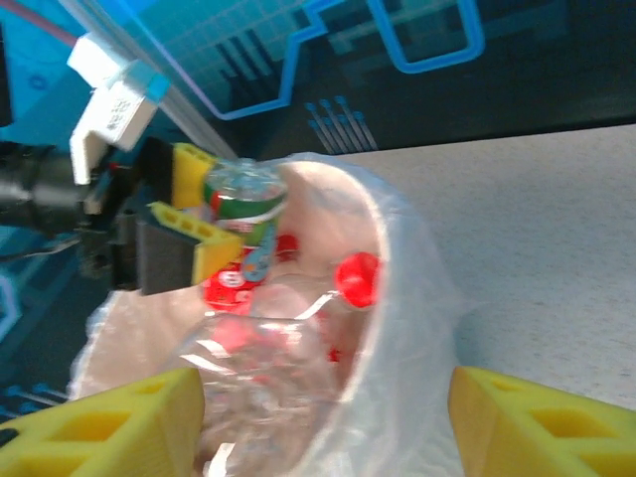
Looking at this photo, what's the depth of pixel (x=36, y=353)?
72.9 cm
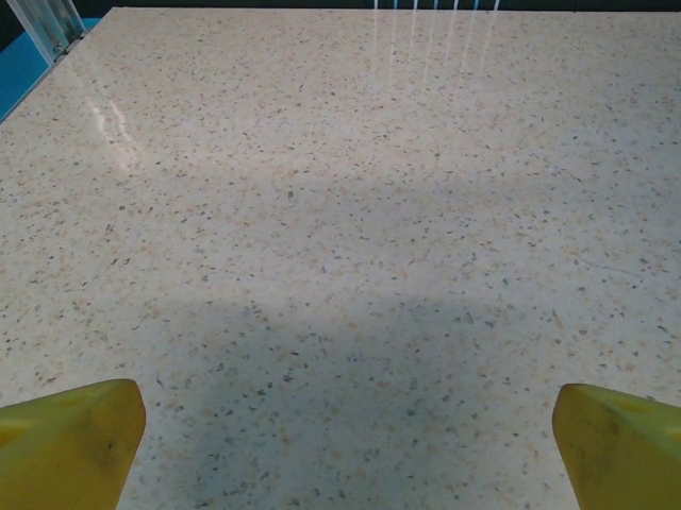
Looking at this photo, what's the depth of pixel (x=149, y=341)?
18.9 cm
